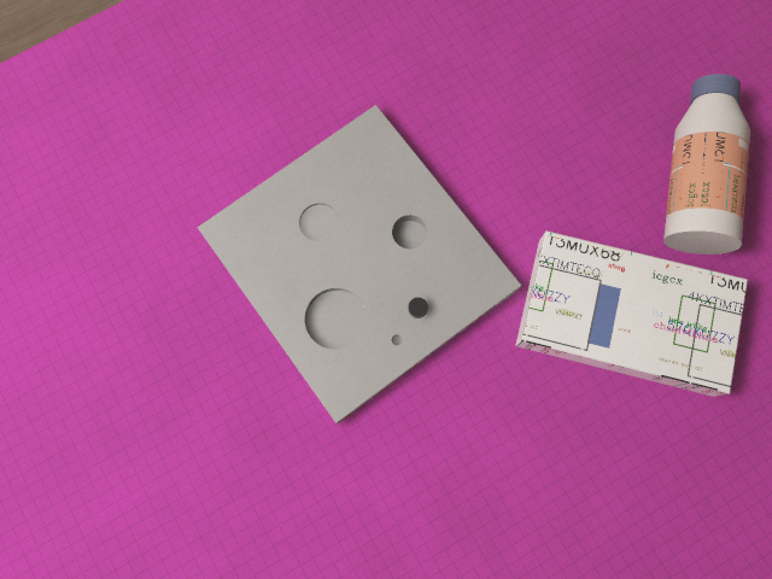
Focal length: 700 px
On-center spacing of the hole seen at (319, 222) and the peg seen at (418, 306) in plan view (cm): 8.8
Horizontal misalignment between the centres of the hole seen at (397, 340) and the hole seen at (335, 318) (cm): 4.2
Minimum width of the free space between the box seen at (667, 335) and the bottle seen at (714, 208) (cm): 1.5
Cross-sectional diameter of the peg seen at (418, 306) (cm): 1.3
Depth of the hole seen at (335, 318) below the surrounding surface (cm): 0.7
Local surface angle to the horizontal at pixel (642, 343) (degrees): 0
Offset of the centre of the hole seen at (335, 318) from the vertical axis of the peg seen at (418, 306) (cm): 5.4
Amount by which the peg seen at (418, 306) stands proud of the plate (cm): 0.7
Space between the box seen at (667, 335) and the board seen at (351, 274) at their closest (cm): 0.6
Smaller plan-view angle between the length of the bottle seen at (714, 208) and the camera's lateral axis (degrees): 80
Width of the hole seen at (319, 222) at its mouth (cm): 2.7
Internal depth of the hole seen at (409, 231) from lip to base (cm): 1.2
